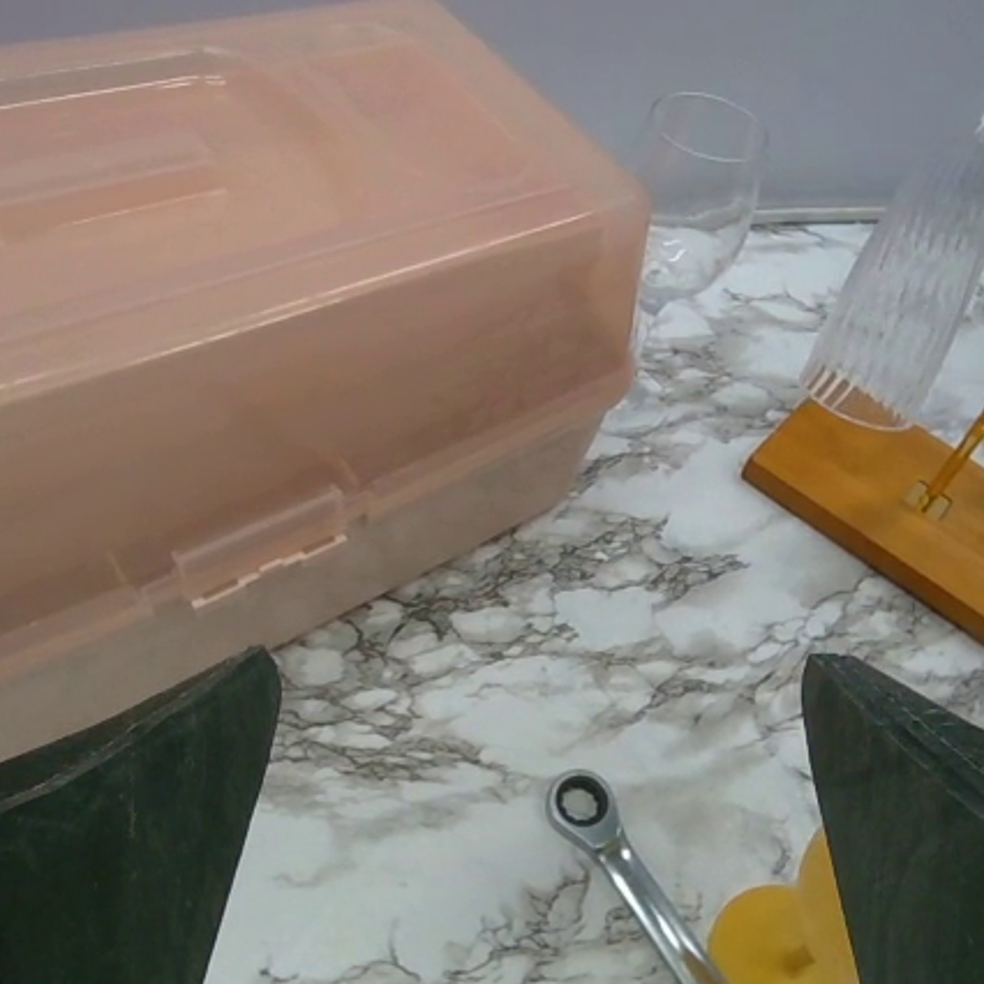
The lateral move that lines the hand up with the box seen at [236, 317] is 11 cm to the left.
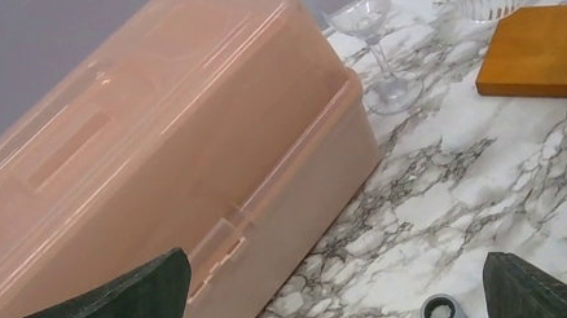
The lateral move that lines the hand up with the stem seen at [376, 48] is 2 cm to the right.
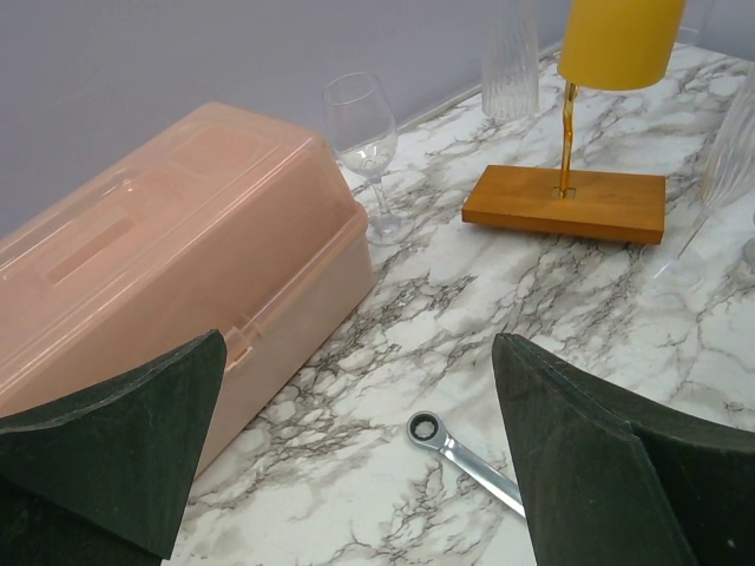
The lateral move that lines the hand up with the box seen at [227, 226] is 12 cm to the left.
